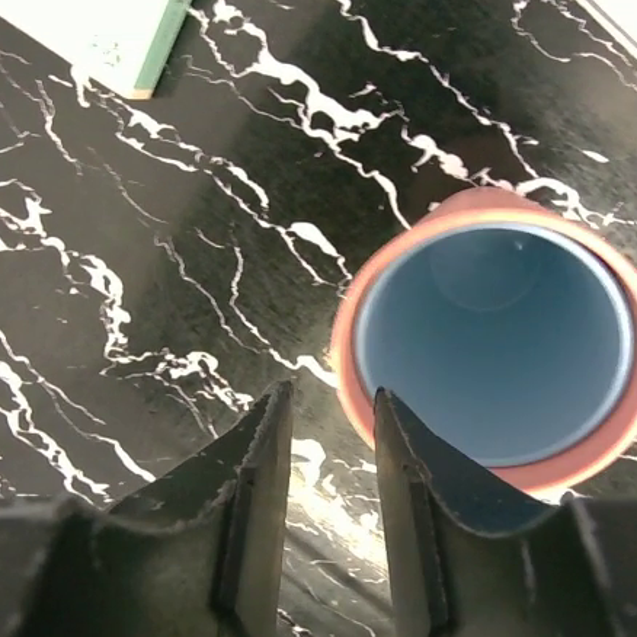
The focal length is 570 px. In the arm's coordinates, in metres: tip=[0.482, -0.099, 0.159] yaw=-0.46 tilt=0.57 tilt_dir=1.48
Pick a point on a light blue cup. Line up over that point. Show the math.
Light blue cup: at (498, 327)
Going straight down, the gripper lands at: (344, 373)
Gap right in the image ≈ 0.047 m
Gap up in the image ≈ -0.017 m (measured in the arm's xy plane; from this camera angle, the point appears above the landing spot)
Image right, in the arm's axes = (cos(yaw), sin(yaw)) = (cos(-0.46), sin(-0.46)) = (0.896, -0.444)
Image up, in the arm's axes = (-sin(yaw), cos(yaw)) = (0.444, 0.896)
Move = gap right × image right + gap up × image up = 0.047 × (0.896, -0.444) + (-0.017) × (0.444, 0.896) = (0.035, -0.036) m
New position = tip + move = (0.482, -0.099) + (0.035, -0.036) = (0.517, -0.135) m
Distance to move = √(0.035² + (-0.036)²) = 0.050 m
Lined up before moving (within 0.02 m)? 0.050 ≥ 0.02, so no
